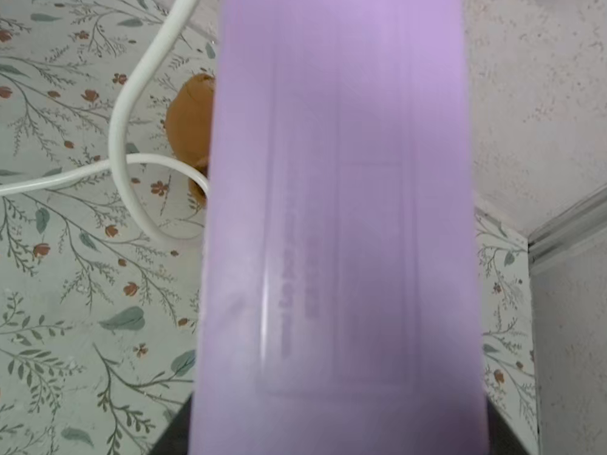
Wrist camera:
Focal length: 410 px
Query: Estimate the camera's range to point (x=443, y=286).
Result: Around 3.1 inches.
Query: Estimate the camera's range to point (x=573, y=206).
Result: Around 23.9 inches.
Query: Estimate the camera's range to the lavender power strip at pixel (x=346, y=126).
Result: Around 3.3 inches.
